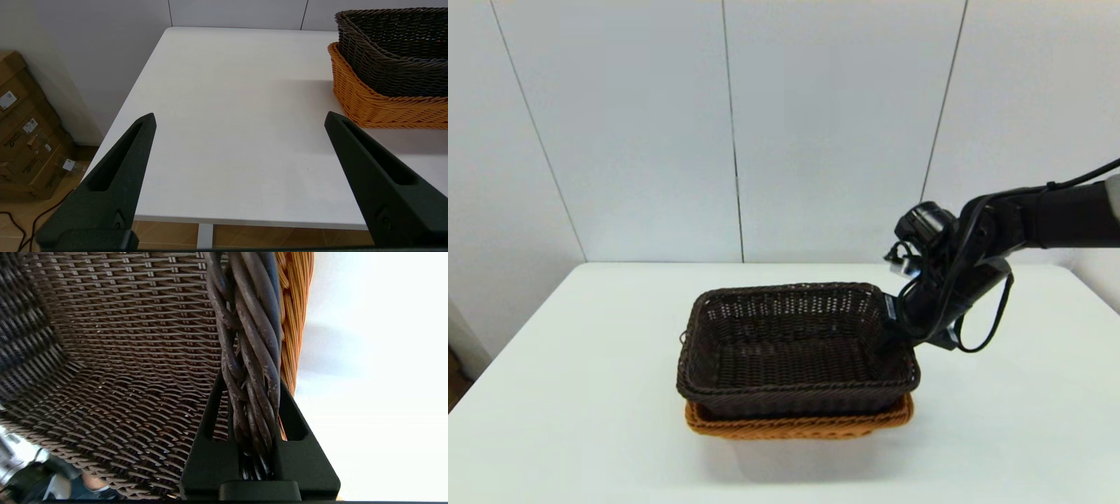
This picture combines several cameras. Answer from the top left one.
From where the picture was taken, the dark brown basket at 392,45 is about 44.4cm away.
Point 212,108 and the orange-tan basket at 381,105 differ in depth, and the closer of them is the orange-tan basket at 381,105.
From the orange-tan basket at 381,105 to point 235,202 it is 25.1cm.
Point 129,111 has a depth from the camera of 41.3cm.
